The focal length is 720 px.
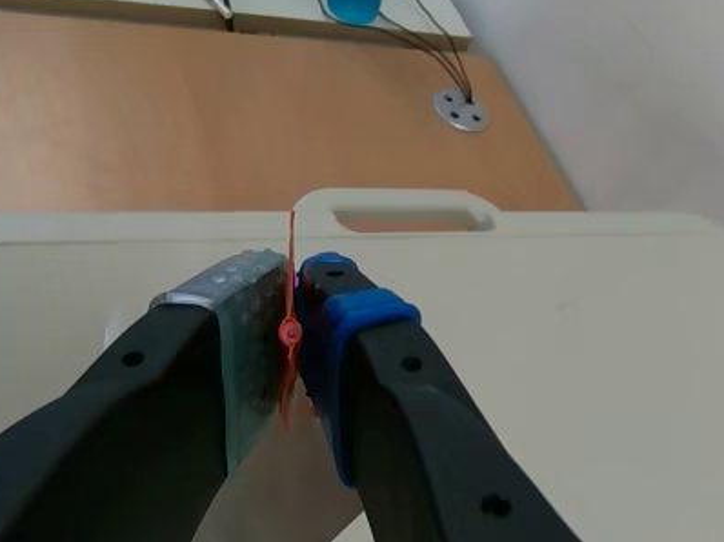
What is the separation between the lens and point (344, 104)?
0.810 meters

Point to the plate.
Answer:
(226, 530)

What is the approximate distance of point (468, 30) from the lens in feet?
3.306

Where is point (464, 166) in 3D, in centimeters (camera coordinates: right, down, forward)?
(11.7, -11.9, 81.3)

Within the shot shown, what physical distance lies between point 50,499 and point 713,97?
2.373ft

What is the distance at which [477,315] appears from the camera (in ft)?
1.249

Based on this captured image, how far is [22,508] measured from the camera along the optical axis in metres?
0.062

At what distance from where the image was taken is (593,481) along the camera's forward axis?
0.343 metres

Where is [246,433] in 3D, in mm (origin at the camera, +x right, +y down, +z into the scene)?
(-18, 26, 114)

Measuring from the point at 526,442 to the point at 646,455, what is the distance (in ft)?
0.226

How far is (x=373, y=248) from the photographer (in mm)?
383

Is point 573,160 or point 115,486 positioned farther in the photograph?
point 573,160

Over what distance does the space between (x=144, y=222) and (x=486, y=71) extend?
2.299 ft

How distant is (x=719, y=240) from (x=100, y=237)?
0.404 meters

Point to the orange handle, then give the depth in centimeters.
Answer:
(291, 339), 12.2 centimeters

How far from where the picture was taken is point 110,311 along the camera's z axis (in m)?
0.314

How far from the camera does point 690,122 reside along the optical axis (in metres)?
0.691

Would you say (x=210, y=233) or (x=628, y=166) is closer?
(x=210, y=233)

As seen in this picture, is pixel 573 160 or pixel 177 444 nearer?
pixel 177 444
